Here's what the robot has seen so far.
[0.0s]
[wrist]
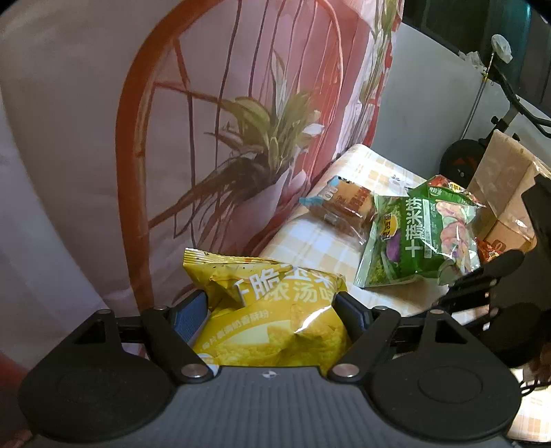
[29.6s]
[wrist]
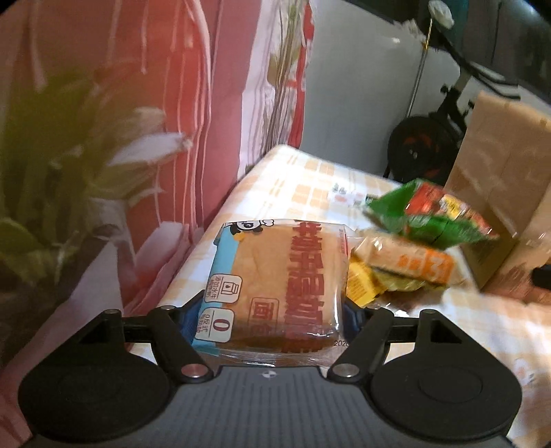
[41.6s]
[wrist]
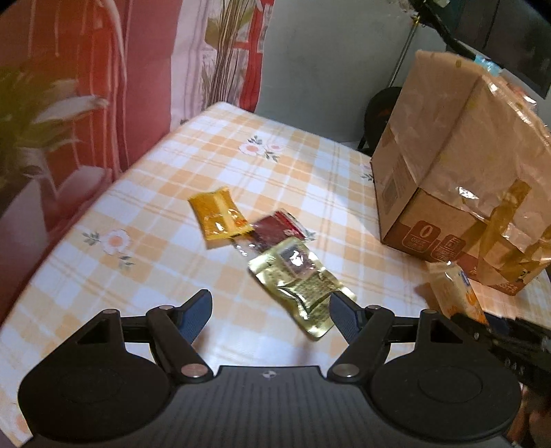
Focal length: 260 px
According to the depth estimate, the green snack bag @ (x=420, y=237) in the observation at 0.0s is 10 in from the camera.
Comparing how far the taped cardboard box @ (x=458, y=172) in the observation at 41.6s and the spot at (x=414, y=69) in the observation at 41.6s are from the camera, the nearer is the taped cardboard box @ (x=458, y=172) in the observation at 41.6s.
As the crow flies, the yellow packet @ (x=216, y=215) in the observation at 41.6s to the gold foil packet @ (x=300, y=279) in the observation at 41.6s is 4 in.
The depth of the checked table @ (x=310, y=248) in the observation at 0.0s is 13 in.
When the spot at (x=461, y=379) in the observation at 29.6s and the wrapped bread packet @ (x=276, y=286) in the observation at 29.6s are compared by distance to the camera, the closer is the spot at (x=461, y=379) in the observation at 29.6s.
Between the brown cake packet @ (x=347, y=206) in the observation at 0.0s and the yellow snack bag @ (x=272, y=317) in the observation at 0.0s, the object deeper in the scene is the brown cake packet.
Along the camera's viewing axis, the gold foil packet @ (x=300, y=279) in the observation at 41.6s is 9 in out.
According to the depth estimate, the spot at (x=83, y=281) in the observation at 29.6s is 6 in from the camera.
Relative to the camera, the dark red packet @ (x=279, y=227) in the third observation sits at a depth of 10 in.
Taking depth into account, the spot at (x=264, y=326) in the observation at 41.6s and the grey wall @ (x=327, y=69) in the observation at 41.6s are 49 in apart.
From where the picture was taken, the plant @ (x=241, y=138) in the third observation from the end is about 8 in away.
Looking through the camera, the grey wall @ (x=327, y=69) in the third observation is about 41 in away.
